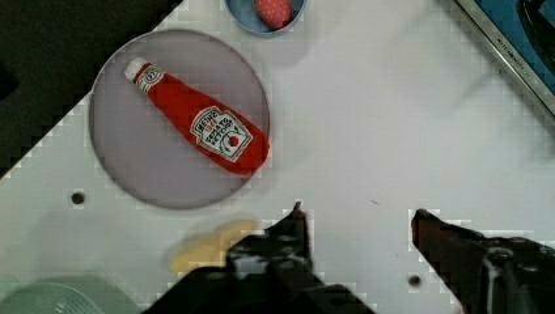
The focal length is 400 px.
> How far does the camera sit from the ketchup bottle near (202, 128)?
53.5 cm.
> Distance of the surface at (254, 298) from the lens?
10.3 cm.
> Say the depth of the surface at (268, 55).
59.2 cm.
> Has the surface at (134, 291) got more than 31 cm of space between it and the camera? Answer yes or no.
Yes.
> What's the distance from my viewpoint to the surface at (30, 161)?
58.6 cm.
